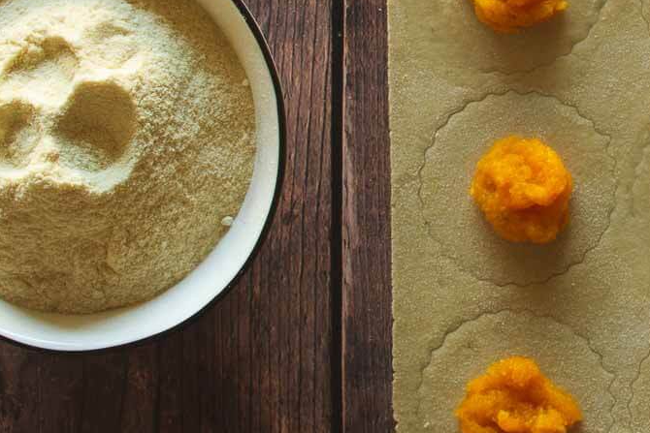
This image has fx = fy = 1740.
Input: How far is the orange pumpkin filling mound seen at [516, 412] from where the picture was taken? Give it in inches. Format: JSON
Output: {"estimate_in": 19.6}
